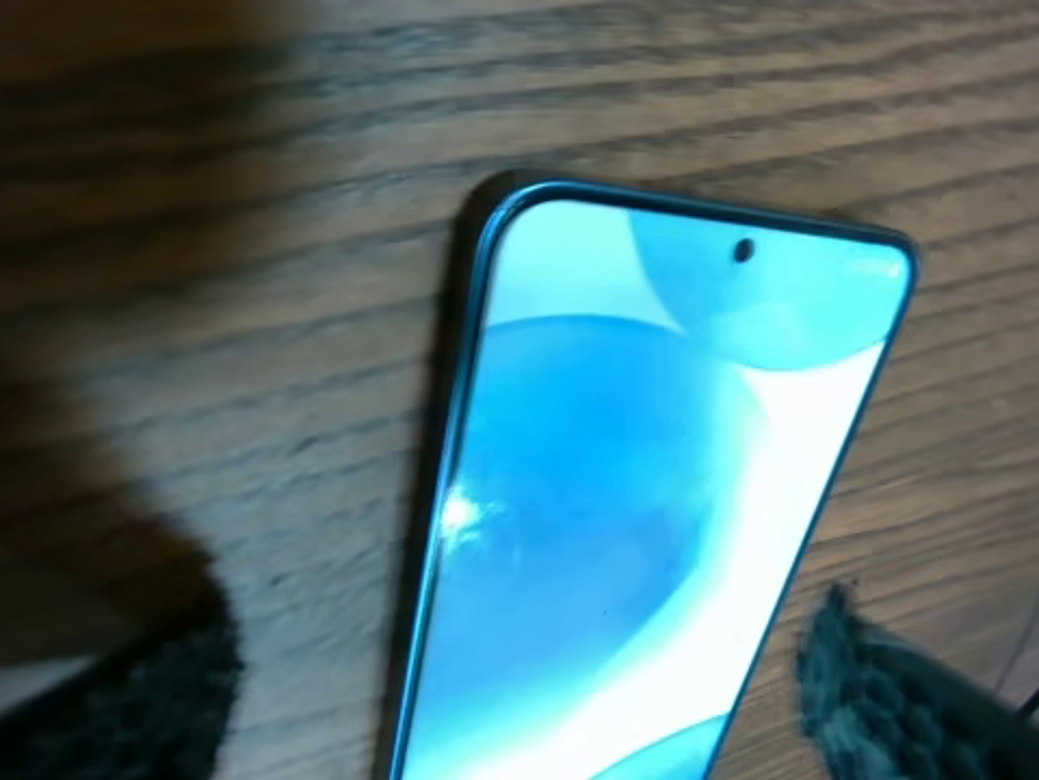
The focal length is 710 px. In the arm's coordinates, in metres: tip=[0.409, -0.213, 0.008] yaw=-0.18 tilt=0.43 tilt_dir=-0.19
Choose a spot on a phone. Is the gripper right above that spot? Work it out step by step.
Phone: pixel (672, 328)
Where the gripper would land: (491, 590)
Error right in the image: about 0.027 m
Error up in the image: about 0.038 m
Image right, in the arm's axes = (cos(yaw), sin(yaw)) = (cos(-0.18), sin(-0.18)) = (0.984, -0.179)
Image up, in the arm's axes = (-sin(yaw), cos(yaw)) = (0.179, 0.984)
Move = error right * image right + error up * image up = 0.027 * (0.984, -0.179) + 0.038 * (0.179, 0.984) = (0.033, 0.033) m
New position = tip + move = (0.409, -0.213) + (0.033, 0.033) = (0.442, -0.180) m
Distance to move = sqrt(0.033^2 + 0.033^2) = 0.047 m
Lined up (within 0.02 m)? 0.047 >= 0.02, so no
